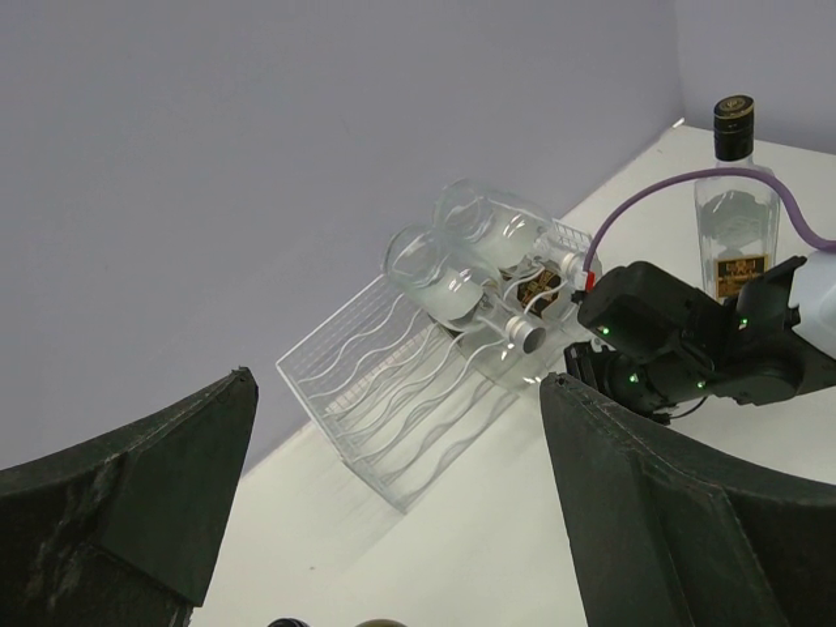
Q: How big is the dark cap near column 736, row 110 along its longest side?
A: Around 51 mm.
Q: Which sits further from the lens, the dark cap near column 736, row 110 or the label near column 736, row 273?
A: The label.
